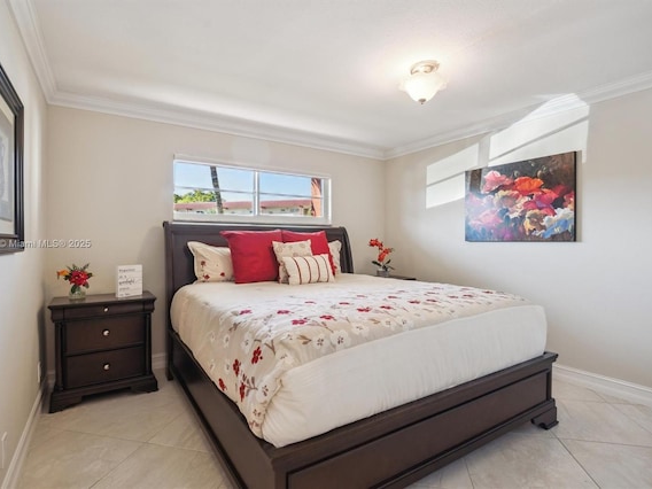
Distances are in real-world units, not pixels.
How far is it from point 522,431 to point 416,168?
296 centimetres

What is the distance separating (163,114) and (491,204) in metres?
3.20

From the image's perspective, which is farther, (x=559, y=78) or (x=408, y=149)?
(x=408, y=149)

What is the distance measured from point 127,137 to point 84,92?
0.44 m

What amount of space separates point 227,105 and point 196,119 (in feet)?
1.47

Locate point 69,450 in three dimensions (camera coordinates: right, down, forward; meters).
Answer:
(-1.40, 1.12, 1.87)

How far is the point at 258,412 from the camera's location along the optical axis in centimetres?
127

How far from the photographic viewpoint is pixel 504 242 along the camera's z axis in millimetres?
3420

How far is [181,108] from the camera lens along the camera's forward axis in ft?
10.1

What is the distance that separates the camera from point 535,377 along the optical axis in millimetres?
2150

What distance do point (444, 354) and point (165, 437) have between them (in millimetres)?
1649

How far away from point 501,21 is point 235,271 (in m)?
2.41

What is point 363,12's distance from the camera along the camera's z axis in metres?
1.83

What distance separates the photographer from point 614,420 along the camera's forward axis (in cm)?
237

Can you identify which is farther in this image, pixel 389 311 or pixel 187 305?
pixel 187 305

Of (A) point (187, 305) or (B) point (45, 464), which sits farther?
(A) point (187, 305)

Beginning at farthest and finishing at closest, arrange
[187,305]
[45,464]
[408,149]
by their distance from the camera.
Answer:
1. [408,149]
2. [187,305]
3. [45,464]

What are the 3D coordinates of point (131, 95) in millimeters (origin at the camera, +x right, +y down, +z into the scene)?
(-1590, -1213, 2812)

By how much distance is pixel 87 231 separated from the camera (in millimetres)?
2839

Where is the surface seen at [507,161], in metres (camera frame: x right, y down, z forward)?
(1.71, -0.78, 3.39)

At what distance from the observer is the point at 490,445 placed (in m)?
2.03

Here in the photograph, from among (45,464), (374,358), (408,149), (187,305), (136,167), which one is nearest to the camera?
(374,358)

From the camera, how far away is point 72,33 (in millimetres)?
1989
